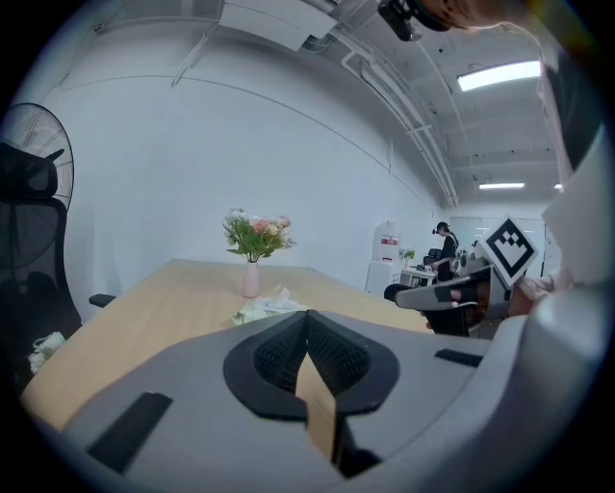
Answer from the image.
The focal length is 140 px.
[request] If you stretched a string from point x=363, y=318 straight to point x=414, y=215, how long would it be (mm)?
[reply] ~2863 mm.
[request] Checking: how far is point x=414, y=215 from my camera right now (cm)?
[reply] ~241.1 cm.
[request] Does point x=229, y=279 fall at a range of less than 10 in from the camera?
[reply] No.
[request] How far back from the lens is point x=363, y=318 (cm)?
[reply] ~42.8 cm.
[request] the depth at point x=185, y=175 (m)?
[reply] ~0.701 m.
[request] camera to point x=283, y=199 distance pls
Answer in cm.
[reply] ~107.2 cm.
